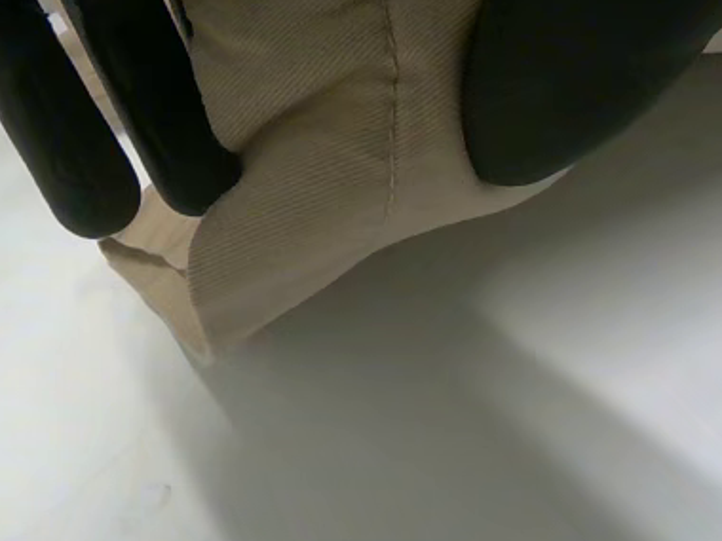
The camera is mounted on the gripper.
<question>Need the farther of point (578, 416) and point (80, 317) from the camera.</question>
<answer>Point (80, 317).</answer>
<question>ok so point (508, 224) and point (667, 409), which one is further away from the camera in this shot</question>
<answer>Point (508, 224).</answer>
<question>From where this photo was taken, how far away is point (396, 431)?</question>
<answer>198 mm.</answer>
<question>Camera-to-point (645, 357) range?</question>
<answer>184 mm.</answer>
